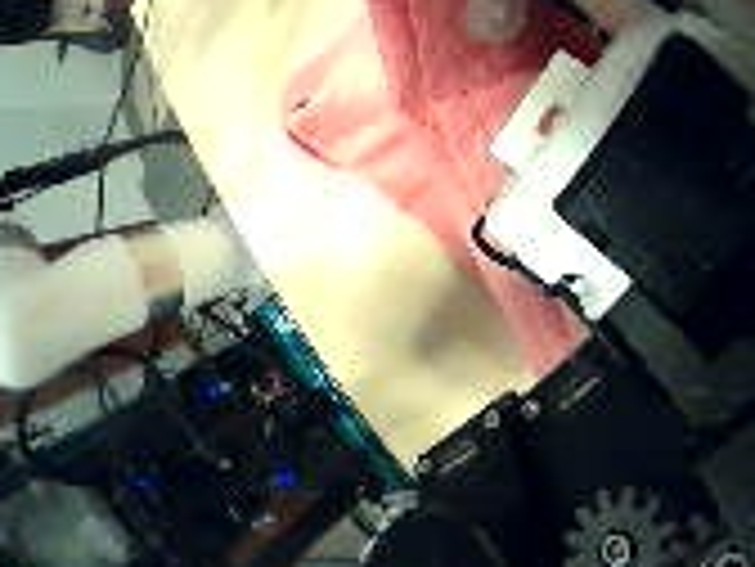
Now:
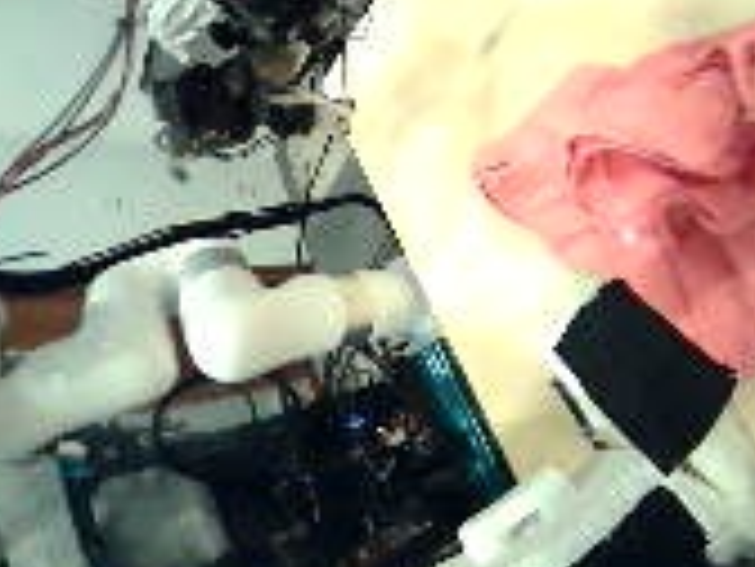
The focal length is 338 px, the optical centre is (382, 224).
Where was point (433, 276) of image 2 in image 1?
[251, 219]
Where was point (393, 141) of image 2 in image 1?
[197, 59]
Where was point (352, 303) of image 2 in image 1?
[150, 268]
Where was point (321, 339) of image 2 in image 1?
[117, 317]
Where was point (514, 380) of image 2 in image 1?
[357, 334]
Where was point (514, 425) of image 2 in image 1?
[368, 384]
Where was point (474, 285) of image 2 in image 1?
[296, 225]
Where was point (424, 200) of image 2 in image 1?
[232, 125]
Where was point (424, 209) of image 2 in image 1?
[233, 136]
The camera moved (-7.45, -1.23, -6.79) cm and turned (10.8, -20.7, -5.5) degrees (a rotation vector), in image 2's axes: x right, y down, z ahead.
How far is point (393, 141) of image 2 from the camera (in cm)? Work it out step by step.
Same point in image 1: (197, 59)
Lens distortion: too large to triangulate
Estimated depth ≈ 48.3 cm
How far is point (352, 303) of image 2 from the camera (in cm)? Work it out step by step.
Same point in image 1: (150, 268)
Lens distortion: too large to triangulate
Estimated depth ≈ 38.8 cm
